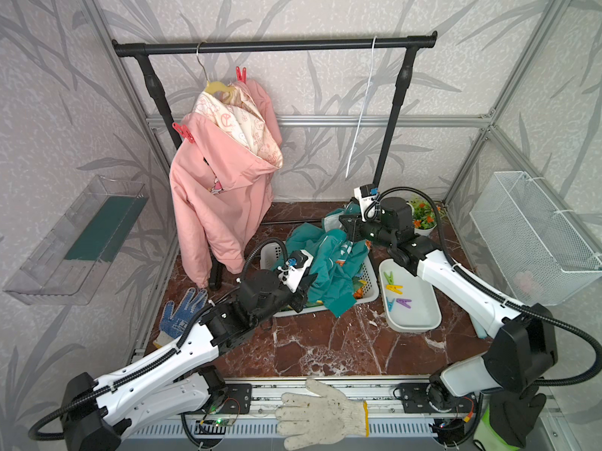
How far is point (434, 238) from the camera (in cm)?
111.1
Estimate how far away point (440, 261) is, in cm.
55.3
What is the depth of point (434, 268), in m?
0.543
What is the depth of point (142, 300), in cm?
96.8
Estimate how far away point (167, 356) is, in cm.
46.1
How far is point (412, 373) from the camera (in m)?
0.798
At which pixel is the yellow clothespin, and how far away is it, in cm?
(390, 287), 95.2 cm
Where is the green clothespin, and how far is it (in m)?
(389, 278), 0.976 m
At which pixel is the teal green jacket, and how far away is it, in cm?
(332, 253), 72.7 cm
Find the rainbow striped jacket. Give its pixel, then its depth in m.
(358, 284), 0.880 m
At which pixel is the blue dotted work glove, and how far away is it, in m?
(172, 322), 0.889 m
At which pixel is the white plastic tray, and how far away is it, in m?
(411, 304), 0.928 m
